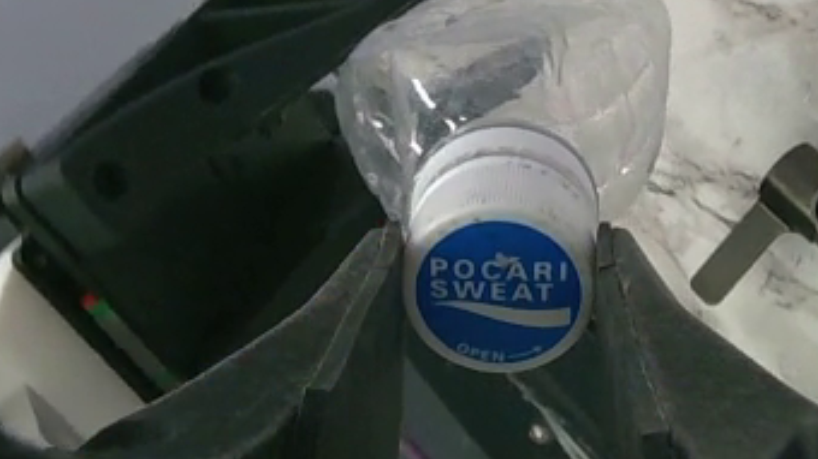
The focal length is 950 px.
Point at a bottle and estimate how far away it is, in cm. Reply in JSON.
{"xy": [484, 171], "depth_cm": 14.1}
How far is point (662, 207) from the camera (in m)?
0.454
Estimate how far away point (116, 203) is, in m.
0.194
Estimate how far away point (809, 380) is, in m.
0.403
